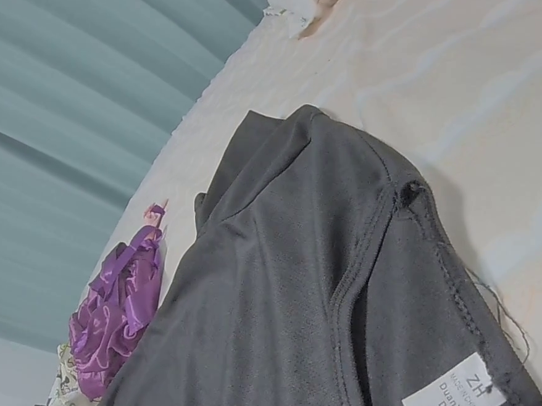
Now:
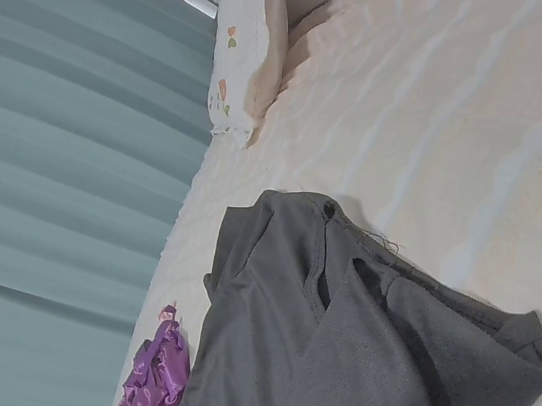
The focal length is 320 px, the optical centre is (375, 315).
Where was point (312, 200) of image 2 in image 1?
[380, 158]
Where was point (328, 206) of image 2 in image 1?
[410, 188]
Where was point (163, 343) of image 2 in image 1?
[139, 254]
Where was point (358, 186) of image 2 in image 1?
[463, 162]
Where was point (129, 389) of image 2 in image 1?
[93, 294]
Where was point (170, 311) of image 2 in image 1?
[157, 213]
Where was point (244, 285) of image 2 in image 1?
[242, 236]
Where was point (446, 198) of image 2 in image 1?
out of view
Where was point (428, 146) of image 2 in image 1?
out of view
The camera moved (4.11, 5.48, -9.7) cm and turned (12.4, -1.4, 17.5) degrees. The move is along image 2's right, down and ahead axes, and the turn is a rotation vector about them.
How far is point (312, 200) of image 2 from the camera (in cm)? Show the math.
In image 1: (380, 158)
Lens distortion: too large to triangulate
Depth ≈ 27.0 cm
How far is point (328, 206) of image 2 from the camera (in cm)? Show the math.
In image 1: (410, 188)
Lens distortion: too large to triangulate
Depth ≈ 24.5 cm
